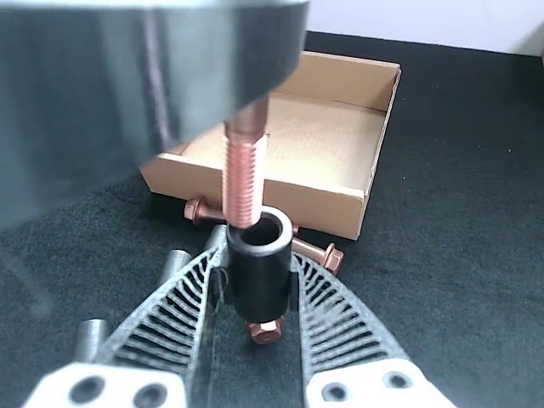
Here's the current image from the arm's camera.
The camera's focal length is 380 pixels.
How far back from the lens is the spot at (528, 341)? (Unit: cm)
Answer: Seen from the camera, the spot at (528, 341) lies at a depth of 20 cm.
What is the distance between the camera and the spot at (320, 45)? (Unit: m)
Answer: The spot at (320, 45) appears at a camera distance of 0.43 m.
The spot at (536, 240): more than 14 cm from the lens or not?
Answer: Yep.
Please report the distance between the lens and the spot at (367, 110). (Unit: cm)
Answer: The spot at (367, 110) is at a depth of 34 cm.
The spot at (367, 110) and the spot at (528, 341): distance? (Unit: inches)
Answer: The segment joining the spot at (367, 110) and the spot at (528, 341) has a length of 8 in.
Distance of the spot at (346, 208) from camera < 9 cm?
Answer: Nope.
